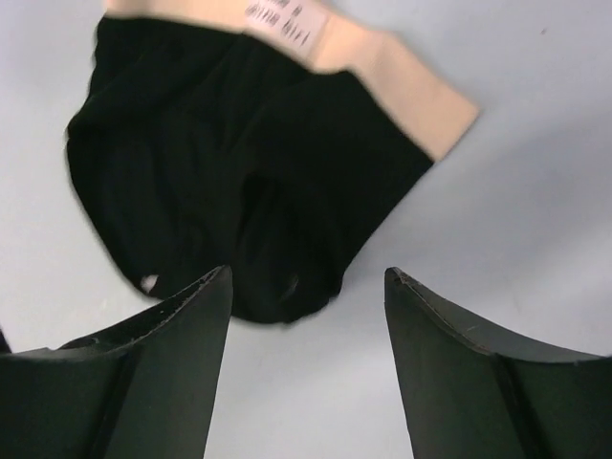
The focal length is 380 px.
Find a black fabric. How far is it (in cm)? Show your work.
Pixel: (215, 153)
Edges: (68, 127), (382, 220)
Size in pixels = √((382 − 68)² + (220 − 127)²) = 327 px
Physical size ≈ 22.5 cm
Distance from the camera = focal length × physical size ÷ size in pixels = 380 × 22.5 ÷ 327 = 26.1 cm
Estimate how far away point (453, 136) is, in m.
0.22
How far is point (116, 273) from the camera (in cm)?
29.0
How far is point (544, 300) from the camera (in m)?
0.22
